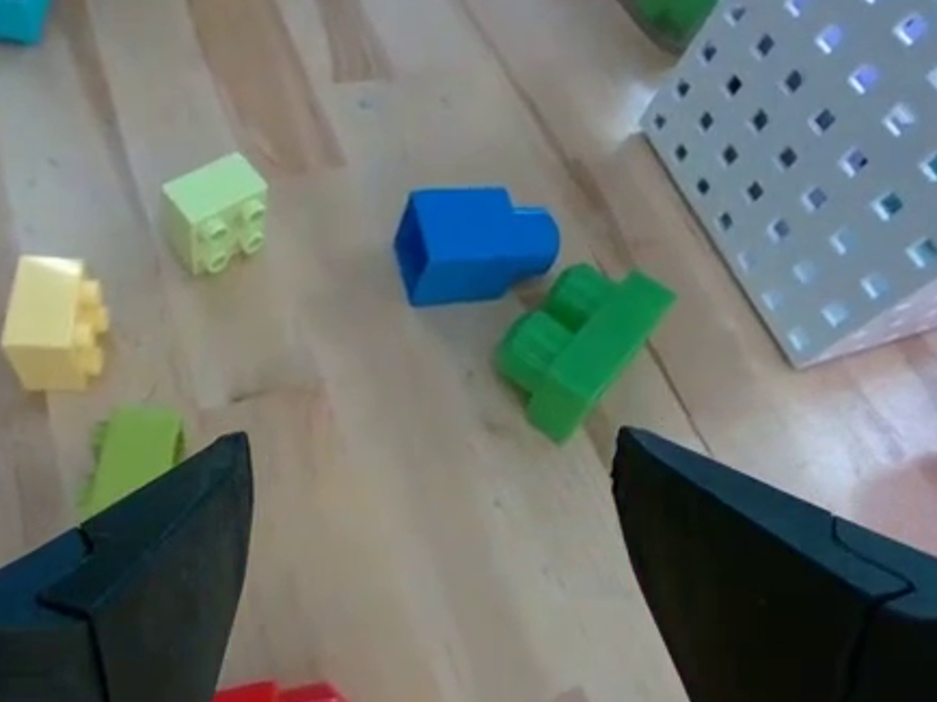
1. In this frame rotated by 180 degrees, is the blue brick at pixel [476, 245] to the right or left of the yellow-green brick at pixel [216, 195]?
left
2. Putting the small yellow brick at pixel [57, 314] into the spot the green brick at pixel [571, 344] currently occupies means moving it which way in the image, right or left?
right
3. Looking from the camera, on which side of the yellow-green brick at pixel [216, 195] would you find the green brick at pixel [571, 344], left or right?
right
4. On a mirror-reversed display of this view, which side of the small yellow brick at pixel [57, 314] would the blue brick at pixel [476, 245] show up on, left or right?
left
